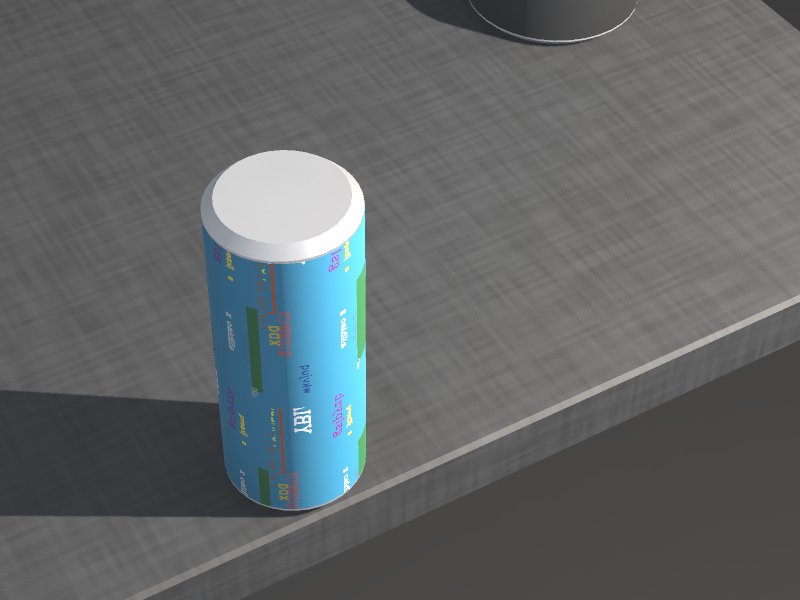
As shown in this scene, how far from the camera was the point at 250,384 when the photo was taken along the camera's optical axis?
58.8 centimetres

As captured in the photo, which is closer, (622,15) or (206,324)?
(206,324)

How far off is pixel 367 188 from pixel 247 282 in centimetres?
21.8

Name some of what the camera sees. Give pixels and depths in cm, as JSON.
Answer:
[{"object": "can", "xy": [288, 325], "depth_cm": 56.3}]

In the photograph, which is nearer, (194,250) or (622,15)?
(194,250)

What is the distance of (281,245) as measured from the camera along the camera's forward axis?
1.781ft

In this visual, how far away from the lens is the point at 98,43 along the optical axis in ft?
2.737

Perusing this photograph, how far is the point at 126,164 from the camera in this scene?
0.772 meters

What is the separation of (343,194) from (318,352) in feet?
0.180

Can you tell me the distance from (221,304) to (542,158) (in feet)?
0.821

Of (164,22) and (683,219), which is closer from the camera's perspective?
(683,219)

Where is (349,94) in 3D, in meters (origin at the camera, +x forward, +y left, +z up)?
(0.809, 0.024, 0.096)

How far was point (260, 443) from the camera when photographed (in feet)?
1.996

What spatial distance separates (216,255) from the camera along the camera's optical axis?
55.4cm

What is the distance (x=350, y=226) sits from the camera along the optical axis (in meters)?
0.552

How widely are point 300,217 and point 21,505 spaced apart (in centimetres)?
17.1

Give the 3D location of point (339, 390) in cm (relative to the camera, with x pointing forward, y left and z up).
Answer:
(59.6, 2.1, -3.1)

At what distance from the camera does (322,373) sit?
1.916ft
